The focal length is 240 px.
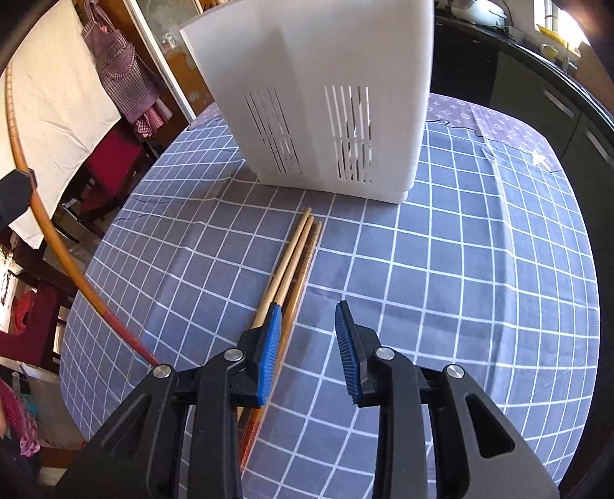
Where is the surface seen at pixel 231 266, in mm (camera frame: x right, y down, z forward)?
(-56, 10, 175)

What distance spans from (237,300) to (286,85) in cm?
14.3

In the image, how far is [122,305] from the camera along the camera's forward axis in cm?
18.3

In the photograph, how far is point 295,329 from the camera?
0.471ft

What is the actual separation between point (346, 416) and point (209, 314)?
11.7 cm

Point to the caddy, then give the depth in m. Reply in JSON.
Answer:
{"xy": [326, 96], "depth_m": 0.107}

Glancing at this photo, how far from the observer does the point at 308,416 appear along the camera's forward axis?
0.116m

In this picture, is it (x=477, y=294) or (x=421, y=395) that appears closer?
(x=421, y=395)

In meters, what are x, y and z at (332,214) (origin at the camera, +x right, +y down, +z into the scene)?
(0.021, -0.029, 0.178)

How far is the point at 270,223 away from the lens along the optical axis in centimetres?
18.7

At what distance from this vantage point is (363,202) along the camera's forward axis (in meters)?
0.178

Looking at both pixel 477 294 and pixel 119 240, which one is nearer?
pixel 477 294

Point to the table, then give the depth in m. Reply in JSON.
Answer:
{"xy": [479, 268], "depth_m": 0.132}

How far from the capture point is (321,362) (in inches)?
5.13

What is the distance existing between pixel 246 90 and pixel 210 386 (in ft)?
0.496

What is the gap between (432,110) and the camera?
226 mm

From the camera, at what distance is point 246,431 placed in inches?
4.50

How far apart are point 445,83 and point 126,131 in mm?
1734

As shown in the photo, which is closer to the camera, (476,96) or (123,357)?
(123,357)
